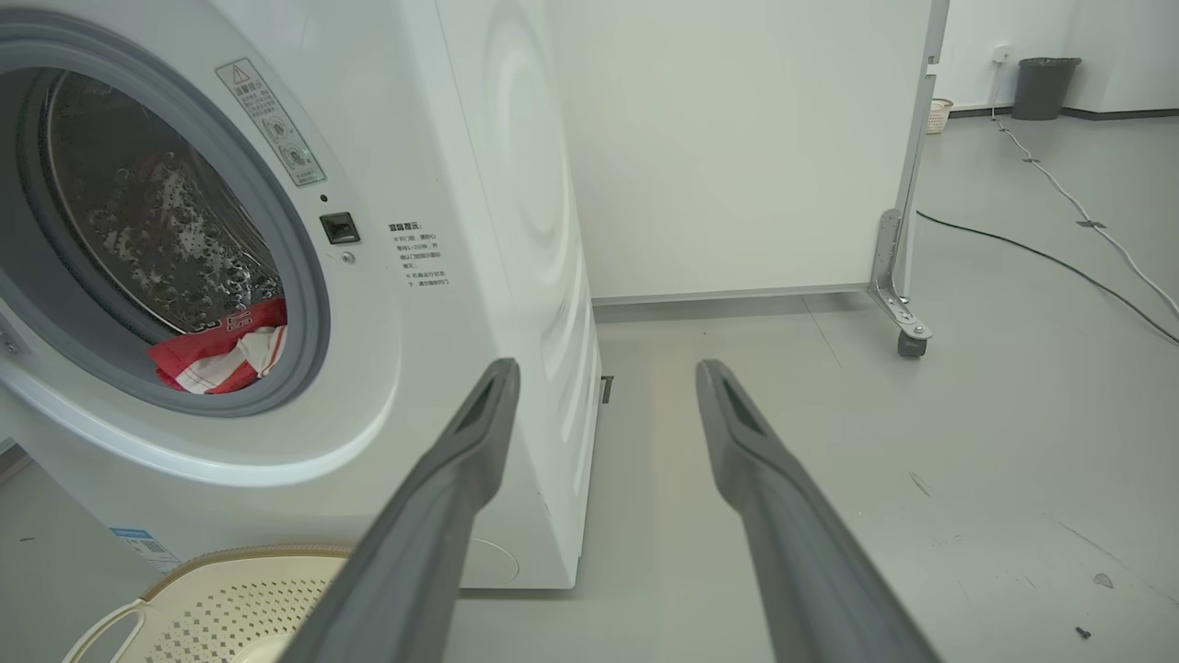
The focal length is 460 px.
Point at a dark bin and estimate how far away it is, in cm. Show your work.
Position in the image: (1045, 72)
Edges: (1041, 119), (1050, 58)
Apparent size = √((1050 - 1041)² + (119 - 58)²) = 62 px
Actual size ≈ 28.6 cm
Distance from the camera = focal length · actual size / apparent size = 460 · 28.6 / 62 = 212.2 cm
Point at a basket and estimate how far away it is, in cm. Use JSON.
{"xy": [223, 610], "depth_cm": 52.1}
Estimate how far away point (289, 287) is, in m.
0.35
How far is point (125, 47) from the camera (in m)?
0.26
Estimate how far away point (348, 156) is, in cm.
27.8
